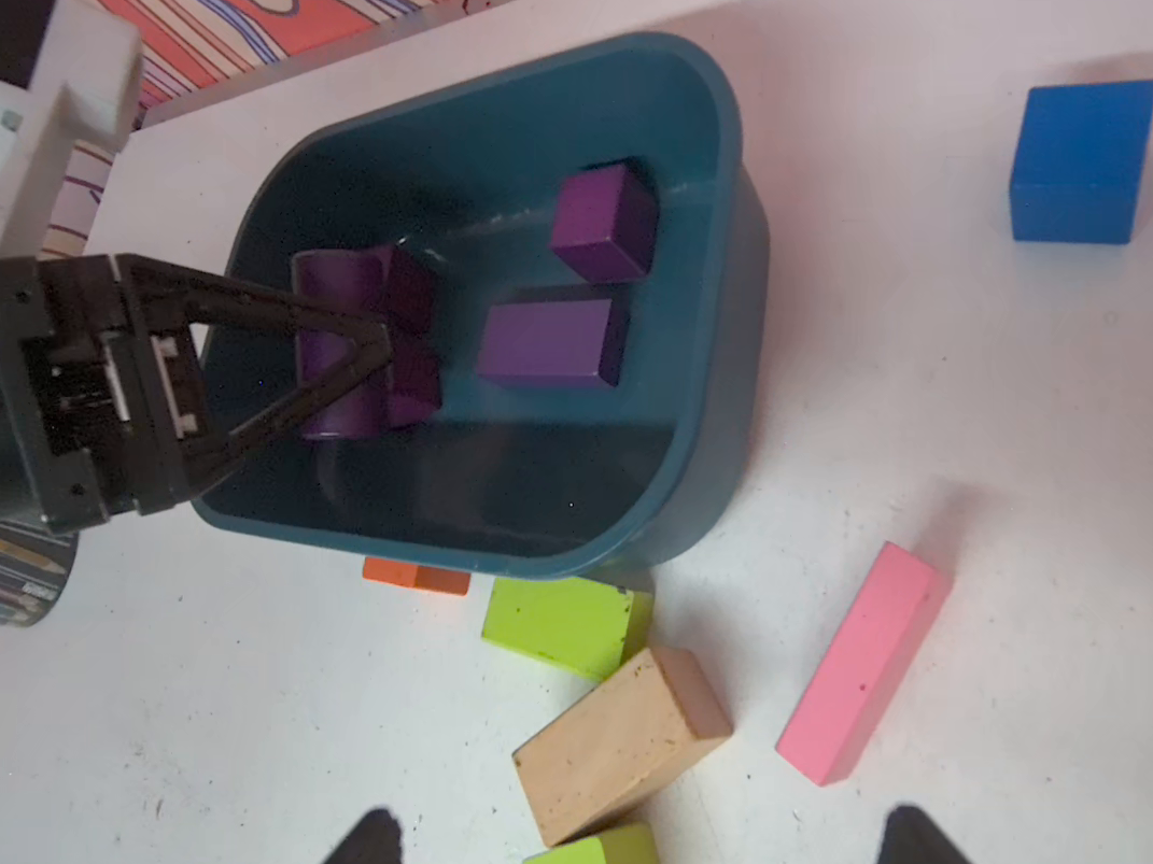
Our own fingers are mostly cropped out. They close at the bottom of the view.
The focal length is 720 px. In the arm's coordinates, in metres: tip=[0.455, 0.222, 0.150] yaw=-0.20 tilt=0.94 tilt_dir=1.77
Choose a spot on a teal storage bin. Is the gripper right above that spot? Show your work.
Teal storage bin: pixel (532, 482)
Spot straight below the gripper: (868, 795)
Offset right in the picture ~ -0.121 m
Offset up in the picture ~ 0.104 m
Picture right, in the arm's axes = (cos(yaw), sin(yaw)) = (cos(-0.20), sin(-0.20)) = (0.980, -0.199)
Picture up, in the arm's axes = (-sin(yaw), cos(yaw)) = (0.199, 0.980)
Move = offset right * picture right + offset up * picture up = -0.121 * (0.980, -0.199) + 0.104 * (0.199, 0.980) = (-0.098, 0.126) m
Target = tip + move = (0.455, 0.222) + (-0.098, 0.126) = (0.357, 0.348) m
Distance to move = sqrt((-0.098)**2 + 0.126**2) = 0.160 m
Lined up (within 0.02 m)? 0.160 >= 0.02, so no
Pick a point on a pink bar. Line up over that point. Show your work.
Pink bar: pixel (898, 598)
Spot straight below the gripper: (868, 795)
Offset right in the picture ~ 0.019 m
Offset up in the picture ~ 0.045 m
Picture right, in the arm's axes = (cos(yaw), sin(yaw)) = (cos(-0.20), sin(-0.20)) = (0.980, -0.199)
Picture up, in the arm's axes = (-sin(yaw), cos(yaw)) = (0.199, 0.980)
Move = offset right * picture right + offset up * picture up = 0.019 * (0.980, -0.199) + 0.045 * (0.199, 0.980) = (0.028, 0.040) m
Target = tip + move = (0.455, 0.222) + (0.028, 0.040) = (0.483, 0.262) m
Distance to move = sqrt(0.028**2 + 0.040**2) = 0.049 m
Lined up already (within 0.02 m)? 0.049 >= 0.02, so no
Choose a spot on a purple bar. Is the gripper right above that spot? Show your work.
Purple bar: pixel (603, 236)
Spot straight below the gripper: (868, 795)
Offset right in the picture ~ -0.068 m
Offset up in the picture ~ 0.174 m
Picture right, in the arm's axes = (cos(yaw), sin(yaw)) = (cos(-0.20), sin(-0.20)) = (0.980, -0.199)
Picture up, in the arm's axes = (-sin(yaw), cos(yaw)) = (0.199, 0.980)
Move = offset right * picture right + offset up * picture up = -0.068 * (0.980, -0.199) + 0.174 * (0.199, 0.980) = (-0.032, 0.184) m
Target = tip + move = (0.455, 0.222) + (-0.032, 0.184) = (0.423, 0.406) m
Distance to move = sqrt((-0.032)**2 + 0.184**2) = 0.187 m
Lined up (within 0.02 m)? 0.187 >= 0.02, so no
